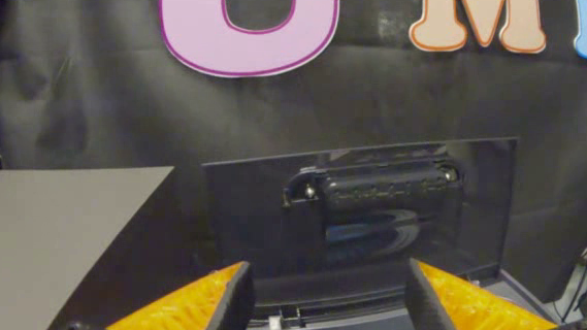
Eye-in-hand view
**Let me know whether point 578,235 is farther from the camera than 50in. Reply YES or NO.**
NO

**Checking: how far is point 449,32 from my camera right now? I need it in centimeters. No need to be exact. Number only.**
44

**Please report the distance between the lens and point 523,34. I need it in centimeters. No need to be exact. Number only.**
45

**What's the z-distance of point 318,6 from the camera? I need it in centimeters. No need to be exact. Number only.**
43

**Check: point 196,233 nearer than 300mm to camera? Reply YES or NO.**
NO

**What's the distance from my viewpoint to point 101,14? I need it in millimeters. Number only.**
417

